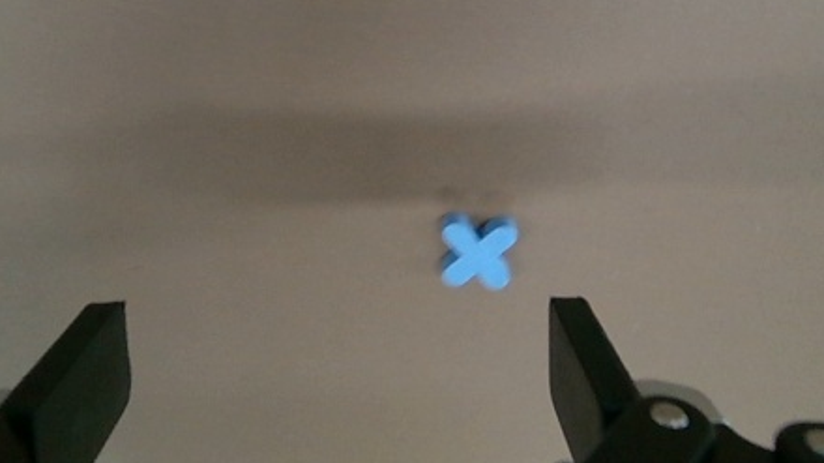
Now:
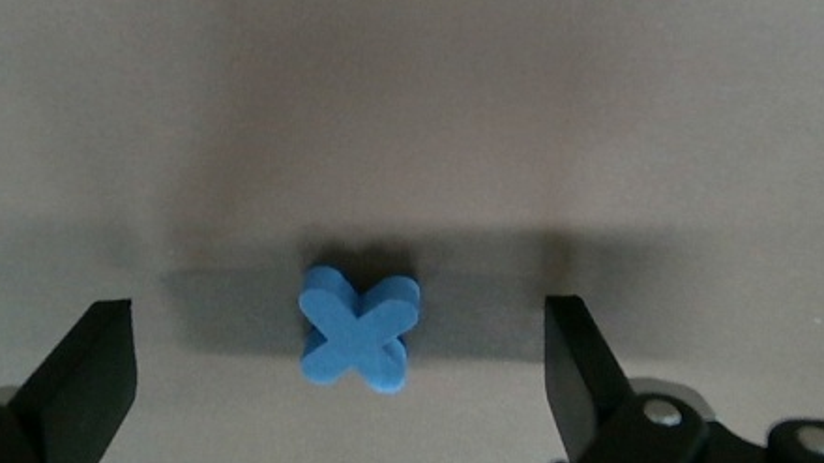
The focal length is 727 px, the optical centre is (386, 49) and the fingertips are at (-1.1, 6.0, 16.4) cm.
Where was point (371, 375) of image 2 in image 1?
[489, 275]
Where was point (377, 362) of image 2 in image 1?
[492, 268]
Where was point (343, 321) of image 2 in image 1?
[469, 245]
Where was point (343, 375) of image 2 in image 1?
[467, 281]
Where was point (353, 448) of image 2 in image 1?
[475, 329]
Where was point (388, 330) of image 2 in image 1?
[497, 247]
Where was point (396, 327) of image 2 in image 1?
[502, 244]
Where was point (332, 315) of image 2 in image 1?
[462, 241]
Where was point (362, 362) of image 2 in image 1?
[482, 268]
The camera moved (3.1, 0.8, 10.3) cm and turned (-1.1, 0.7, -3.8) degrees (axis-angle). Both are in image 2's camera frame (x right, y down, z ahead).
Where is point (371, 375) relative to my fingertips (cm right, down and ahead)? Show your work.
In image 1: (489, 275)
Lens distortion: small
Without the rotation = (489, 275) rotated by (1.1, -0.7, 3.8) degrees = (465, 265)
Disparity in y = 265 - 375 = -110 px
Pixels from centre = 265 - 49 = 216 px
Depth = (focal length * move down - pixels from centre * move ahead) / disparity = (727 * 0.8 - 216 * 10.3) / (-110) = (581.6 - 2224.8) / (-110) = -1643.2 / (-110) = 14.9 cm
Right of the camera = (x - centre x) * depth / focal length = (371 - 386) * 14.9 / 727 = -0.3 cm
Down from the camera = (y - centre y) * depth / focal length = (375 - 49) * 14.9 / 727 = 6.7 cm
From the fingertips = (right, down, depth) - fingertips = (-0.3, 6.7, 14.9) - (-1.1, 6.0, 16.4) = (0.8, 0.7, -1.5) cm
Is that point where the fingertips would close? yes
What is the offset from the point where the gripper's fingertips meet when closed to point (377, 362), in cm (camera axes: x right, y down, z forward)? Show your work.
In image 1: (492, 268)
Lens distortion: small
Without the rotation = (492, 268) rotated by (1.1, -0.7, 3.8) degrees = (468, 259)
Disparity in y = 259 - 362 = -103 px
Pixels from centre = 259 - 49 = 210 px
Depth = (focal length * move down - pixels from centre * move ahead) / disparity = (727 * 0.8 - 210 * 10.3) / (-103) = (581.6 - 2163) / (-103) = -1581.4 / (-103) = 15.4 cm
Right of the camera = (x - centre x) * depth / focal length = (377 - 386) * 15.4 / 727 = -0.2 cm
Down from the camera = (y - centre y) * depth / focal length = (362 - 49) * 15.4 / 727 = 6.6 cm
From the fingertips = (right, down, depth) - fingertips = (-0.2, 6.6, 15.4) - (-1.1, 6.0, 16.4) = (0.9, 0.6, -1.0) cm
Is that point where the fingertips would close? yes
